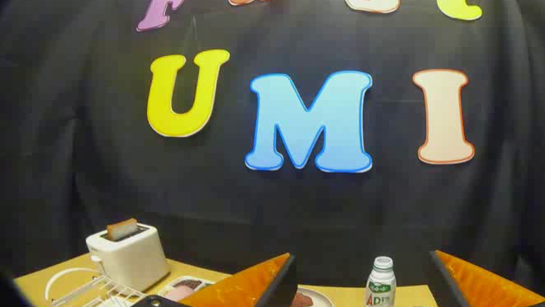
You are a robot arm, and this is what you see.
Between the spot at (505, 218) and the bottle seen at (380, 292), the one closer to the camera is the bottle seen at (380, 292).
The spot at (171, 2) is more remote from the camera than the spot at (143, 233) by 220 mm.
The Euclidean distance from the bottle seen at (380, 292) to the spot at (143, 233) measures 584 mm.
The camera is separated from the spot at (329, 52) by 680 mm.
